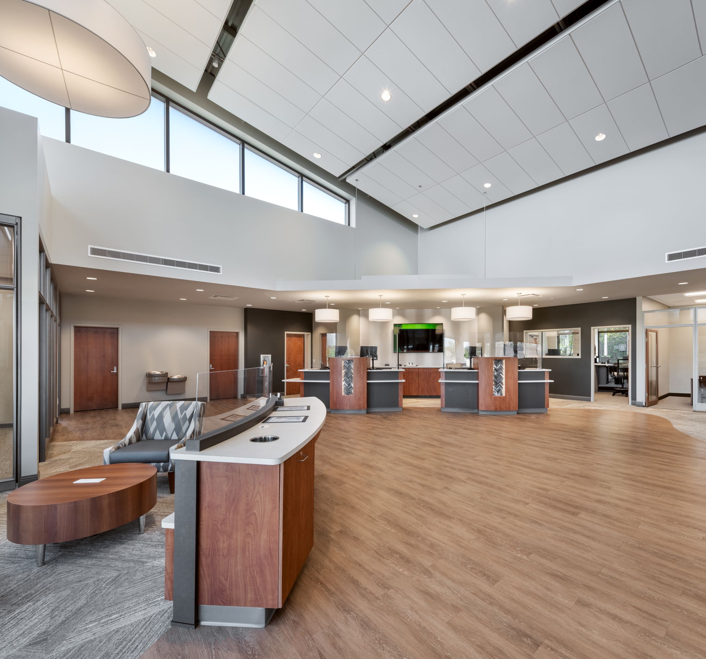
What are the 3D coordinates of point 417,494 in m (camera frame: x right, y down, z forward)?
(0.64, 1.64, 3.61)

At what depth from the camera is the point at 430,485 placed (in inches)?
152

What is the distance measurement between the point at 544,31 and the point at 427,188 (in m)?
4.33

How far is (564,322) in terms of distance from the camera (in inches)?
436

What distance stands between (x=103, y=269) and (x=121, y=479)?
16.0ft

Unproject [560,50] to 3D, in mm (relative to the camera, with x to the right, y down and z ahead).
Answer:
(3210, -4304, 5609)

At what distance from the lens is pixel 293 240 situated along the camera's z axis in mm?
9305

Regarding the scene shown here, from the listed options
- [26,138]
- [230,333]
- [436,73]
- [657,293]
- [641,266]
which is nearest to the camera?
[26,138]

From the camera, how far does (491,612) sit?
1.99m

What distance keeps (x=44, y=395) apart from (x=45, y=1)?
16.5 ft

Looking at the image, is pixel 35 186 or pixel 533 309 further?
pixel 533 309

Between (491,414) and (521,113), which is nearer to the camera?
(521,113)

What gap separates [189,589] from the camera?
1.88 meters

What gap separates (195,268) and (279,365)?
17.2ft

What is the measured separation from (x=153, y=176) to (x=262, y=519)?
745cm

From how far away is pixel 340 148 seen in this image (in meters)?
8.47

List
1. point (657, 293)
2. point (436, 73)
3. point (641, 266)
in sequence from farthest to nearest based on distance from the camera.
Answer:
1. point (657, 293)
2. point (641, 266)
3. point (436, 73)

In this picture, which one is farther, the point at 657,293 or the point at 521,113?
the point at 657,293

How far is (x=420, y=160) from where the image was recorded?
850 cm

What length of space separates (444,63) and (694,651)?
7300 mm

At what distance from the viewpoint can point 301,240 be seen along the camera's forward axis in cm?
948

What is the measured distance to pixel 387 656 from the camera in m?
1.70

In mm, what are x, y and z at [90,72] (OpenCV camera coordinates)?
(-1656, -1627, 2295)
